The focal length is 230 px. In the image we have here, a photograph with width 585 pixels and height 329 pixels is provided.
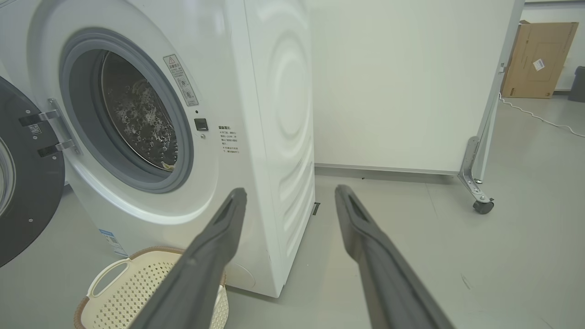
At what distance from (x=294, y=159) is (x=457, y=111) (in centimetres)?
73.6

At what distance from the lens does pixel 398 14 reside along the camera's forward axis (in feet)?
2.566

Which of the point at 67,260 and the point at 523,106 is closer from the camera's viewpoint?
the point at 67,260

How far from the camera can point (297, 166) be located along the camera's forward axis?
24.64 inches

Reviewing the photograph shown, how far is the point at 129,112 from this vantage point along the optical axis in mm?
590

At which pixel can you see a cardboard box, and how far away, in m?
[539, 60], 1.624 m

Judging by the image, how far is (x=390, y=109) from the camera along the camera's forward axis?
93.7cm

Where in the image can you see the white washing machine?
(279, 114)

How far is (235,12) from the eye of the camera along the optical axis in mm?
298

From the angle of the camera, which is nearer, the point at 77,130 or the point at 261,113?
the point at 261,113

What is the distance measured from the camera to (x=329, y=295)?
585mm

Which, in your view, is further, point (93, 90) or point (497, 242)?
point (497, 242)

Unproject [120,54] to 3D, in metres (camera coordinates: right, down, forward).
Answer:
(-0.297, -0.188, 0.375)

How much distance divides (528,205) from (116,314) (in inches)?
54.95

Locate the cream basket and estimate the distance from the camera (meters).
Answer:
[123,292], 0.540 meters

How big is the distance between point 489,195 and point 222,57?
3.755 ft

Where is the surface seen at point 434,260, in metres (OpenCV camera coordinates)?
(0.424, 0.293, 0.672)

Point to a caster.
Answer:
(483, 206)

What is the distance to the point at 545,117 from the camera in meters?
1.572

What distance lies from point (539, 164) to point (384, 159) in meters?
0.808

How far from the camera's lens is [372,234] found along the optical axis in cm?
7.8
